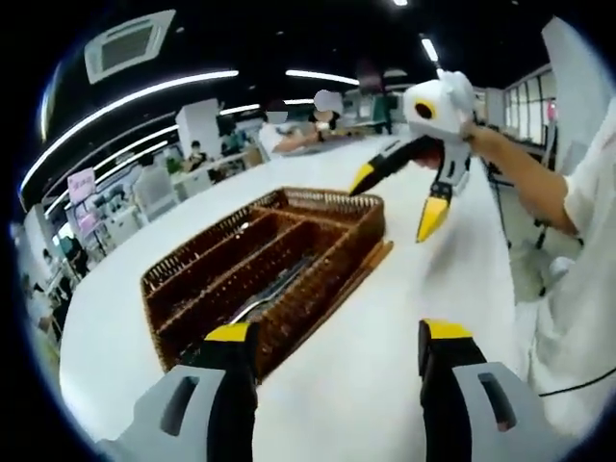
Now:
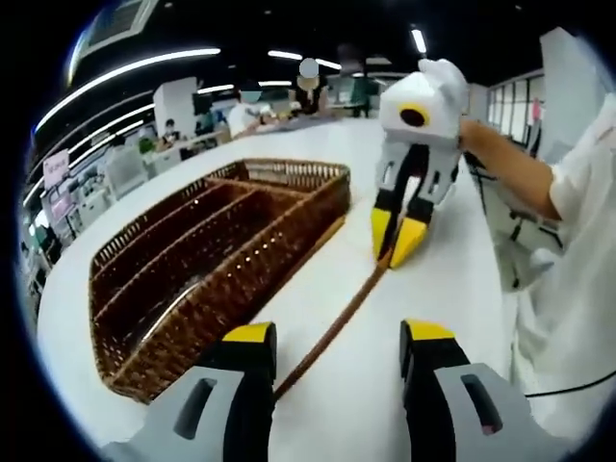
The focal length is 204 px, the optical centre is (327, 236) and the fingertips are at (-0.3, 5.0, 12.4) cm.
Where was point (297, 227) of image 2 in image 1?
[345, 254]
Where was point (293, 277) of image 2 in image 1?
[346, 300]
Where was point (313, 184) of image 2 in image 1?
[351, 212]
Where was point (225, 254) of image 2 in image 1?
[282, 277]
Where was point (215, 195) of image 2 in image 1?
[262, 223]
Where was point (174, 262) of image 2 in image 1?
[236, 284]
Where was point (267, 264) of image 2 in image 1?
[322, 286]
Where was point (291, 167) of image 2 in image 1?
[329, 197]
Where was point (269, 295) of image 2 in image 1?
[327, 314]
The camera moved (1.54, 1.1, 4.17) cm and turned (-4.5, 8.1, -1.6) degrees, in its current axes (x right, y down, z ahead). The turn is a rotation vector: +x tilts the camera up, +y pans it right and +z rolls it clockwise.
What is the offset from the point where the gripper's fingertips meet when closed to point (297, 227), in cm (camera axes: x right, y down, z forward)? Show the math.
Same point in image 1: (345, 254)
Lens distortion: small
With the camera's turn undone = (345, 254) rotated by (4.5, -8.1, 1.6) degrees = (316, 238)
Parallax in x = 316 - 297 = 19 px
Pixels from centre = 316 - 327 = -11 px
Depth = (focal length × move right - pixels from centre × move ahead) / parallax = (204 × 1.54 - (-11) × 4.17) / 19 = (314.16 - (-45.87)) / 19 = 360.03 / 19 = 18.9 cm
Right of the camera = (x - centre x) × depth / focal length = (297 - 327) × 18.9 / 204 = -2.8 cm
Down from the camera = (y - centre y) × depth / focal length = (227 - 236) × 18.9 / 204 = -0.8 cm
Offset = (right, down, depth) - fingertips = (-2.8, -0.8, 18.9) - (-0.3, 5.0, 12.4) = (-2.5, -5.8, 6.5) cm
Between the fingers? no
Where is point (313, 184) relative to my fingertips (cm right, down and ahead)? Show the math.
Same point in image 1: (351, 212)
Lens distortion: too large to triangulate
Estimated depth ≈ 31.6 cm
Right of the camera ≈ -2.2 cm
Down from the camera ≈ -8.3 cm
Offset = (right, down, depth) - fingertips = (-2.2, -8.3, 31.6) - (-0.3, 5.0, 12.4) = (-1.9, -13.3, 19.2) cm
Between the fingers? no
